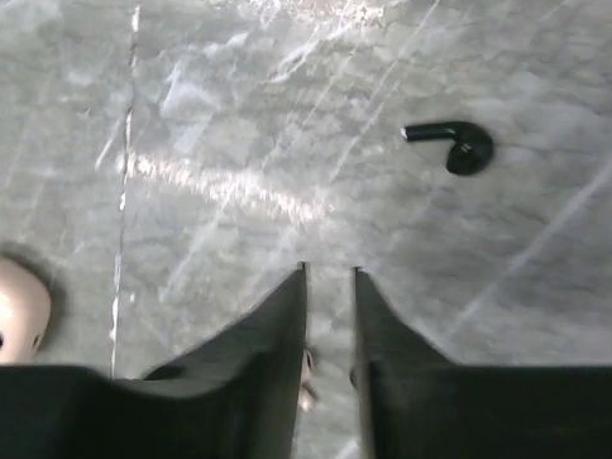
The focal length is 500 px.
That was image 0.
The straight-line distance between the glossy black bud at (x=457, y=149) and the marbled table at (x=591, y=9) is 0.060 meters.
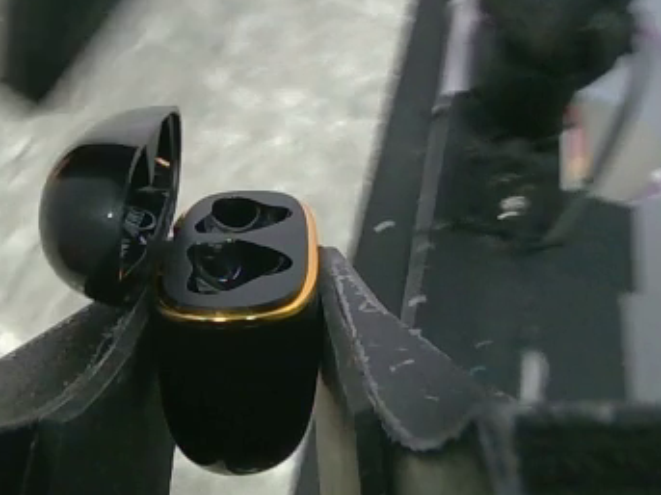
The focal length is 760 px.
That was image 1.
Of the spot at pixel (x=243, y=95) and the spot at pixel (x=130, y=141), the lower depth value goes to the spot at pixel (x=130, y=141).
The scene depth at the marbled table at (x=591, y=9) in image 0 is 0.147 meters.
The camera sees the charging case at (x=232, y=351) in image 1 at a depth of 0.093 meters.
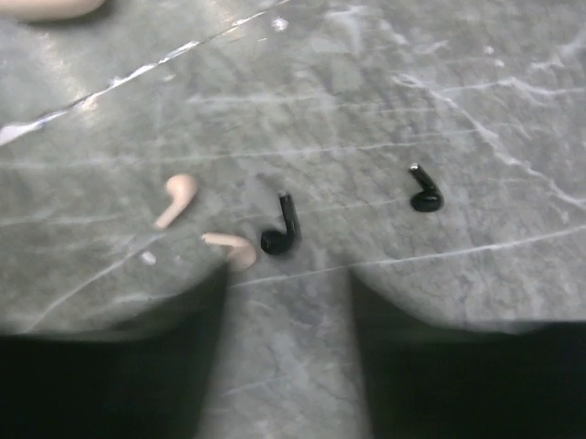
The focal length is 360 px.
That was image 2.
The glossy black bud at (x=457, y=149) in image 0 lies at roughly 0.163 meters from the camera.
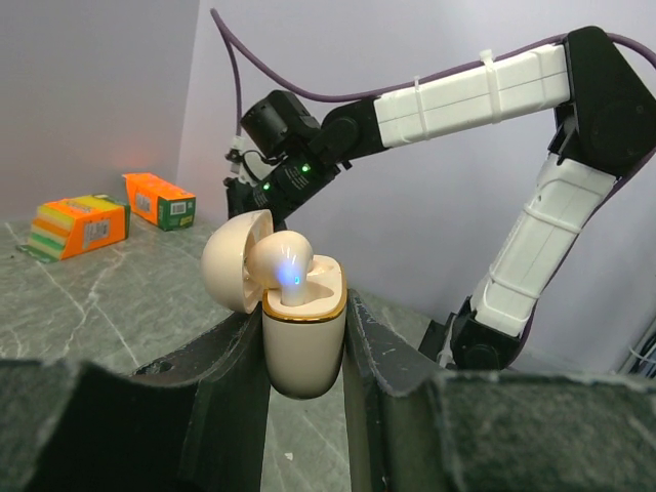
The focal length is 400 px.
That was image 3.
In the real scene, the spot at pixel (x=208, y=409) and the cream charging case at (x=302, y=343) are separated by 0.038 meters, point to point.
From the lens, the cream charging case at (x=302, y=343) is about 0.100 meters away.
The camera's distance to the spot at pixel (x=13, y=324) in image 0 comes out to 0.226 meters.
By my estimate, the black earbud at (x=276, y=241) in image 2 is 0.212 meters from the camera.
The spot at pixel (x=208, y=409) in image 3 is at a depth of 0.064 meters.
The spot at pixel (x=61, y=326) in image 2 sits 0.202 meters from the camera.
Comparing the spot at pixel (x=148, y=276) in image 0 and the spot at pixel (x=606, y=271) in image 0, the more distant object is the spot at pixel (x=148, y=276) in image 0.
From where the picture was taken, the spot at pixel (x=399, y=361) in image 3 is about 0.081 meters away.
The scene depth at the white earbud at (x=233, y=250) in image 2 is 0.209 meters.
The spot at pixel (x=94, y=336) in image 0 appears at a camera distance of 0.244 meters.
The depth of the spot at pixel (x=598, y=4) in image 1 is 0.380 meters.
